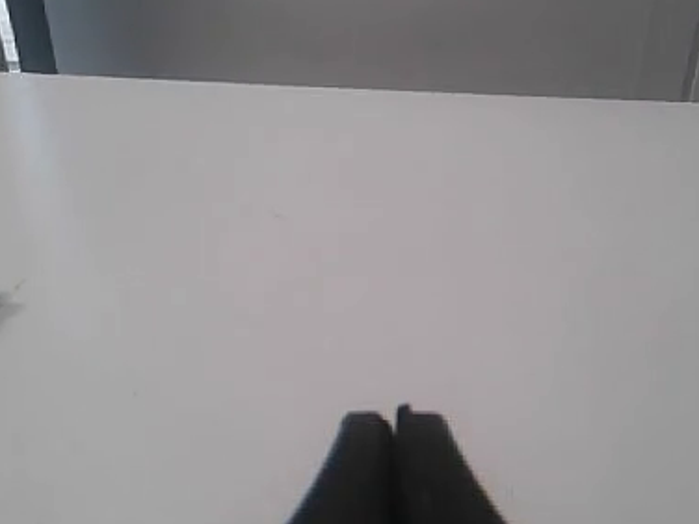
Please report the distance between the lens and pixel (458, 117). ~72.8cm
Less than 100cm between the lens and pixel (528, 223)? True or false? true
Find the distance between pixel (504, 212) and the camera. ~59.1cm
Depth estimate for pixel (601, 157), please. ~67.0cm
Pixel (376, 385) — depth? ~44.1cm
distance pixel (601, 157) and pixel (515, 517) ~36.9cm
